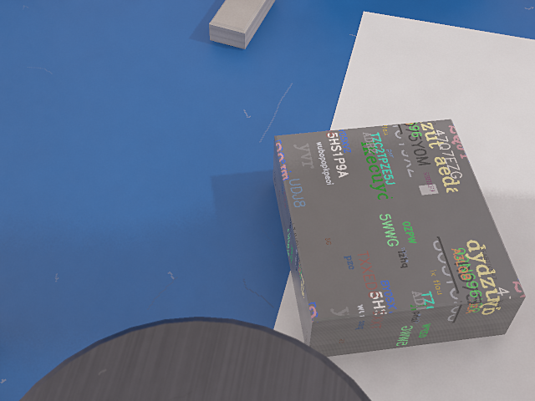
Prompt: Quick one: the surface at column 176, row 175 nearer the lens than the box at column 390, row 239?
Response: No.

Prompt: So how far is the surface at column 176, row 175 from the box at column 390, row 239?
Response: 0.101 metres.

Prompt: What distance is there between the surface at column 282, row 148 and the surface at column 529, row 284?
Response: 0.107 metres.

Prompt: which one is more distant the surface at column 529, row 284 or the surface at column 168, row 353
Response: The surface at column 529, row 284.

